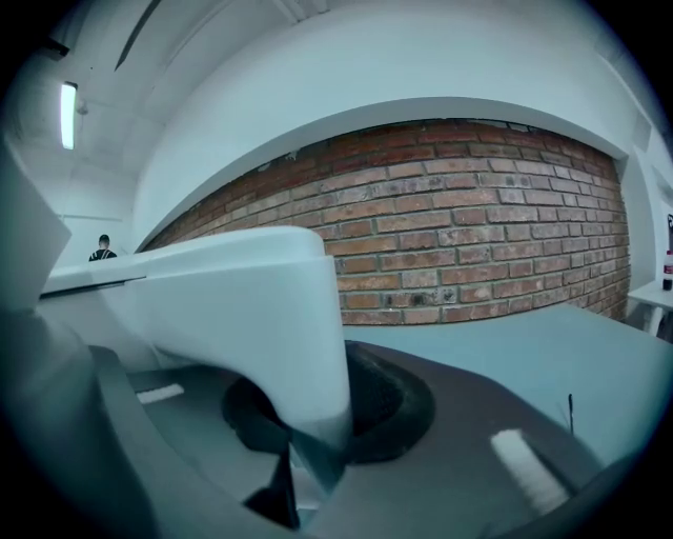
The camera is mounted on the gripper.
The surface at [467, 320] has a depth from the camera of 40.2 cm.
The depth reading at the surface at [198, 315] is 5.4 cm.
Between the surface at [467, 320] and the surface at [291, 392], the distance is 56.3 cm.
